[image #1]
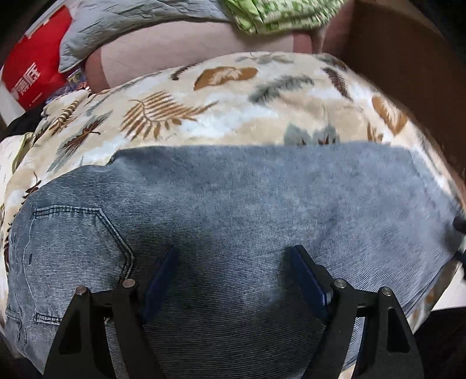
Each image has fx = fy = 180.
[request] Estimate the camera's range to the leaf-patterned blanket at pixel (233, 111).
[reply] 0.208 m
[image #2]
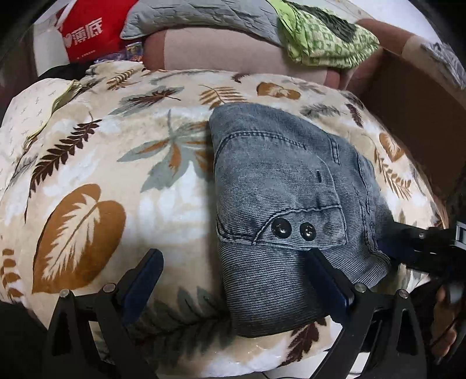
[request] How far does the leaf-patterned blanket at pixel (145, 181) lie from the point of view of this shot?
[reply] 0.177 m
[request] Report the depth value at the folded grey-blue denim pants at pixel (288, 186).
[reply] 0.136 m
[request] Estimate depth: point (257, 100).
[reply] 0.332 m
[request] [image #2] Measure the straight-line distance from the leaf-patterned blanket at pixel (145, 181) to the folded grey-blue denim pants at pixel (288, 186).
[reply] 0.144 m
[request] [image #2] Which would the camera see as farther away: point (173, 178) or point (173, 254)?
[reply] point (173, 178)
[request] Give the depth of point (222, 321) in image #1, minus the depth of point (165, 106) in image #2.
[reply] -0.176 m
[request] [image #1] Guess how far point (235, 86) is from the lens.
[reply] 0.267 m
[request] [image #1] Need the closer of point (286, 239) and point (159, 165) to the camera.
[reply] point (286, 239)
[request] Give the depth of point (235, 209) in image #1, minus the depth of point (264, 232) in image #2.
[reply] 0.023 m
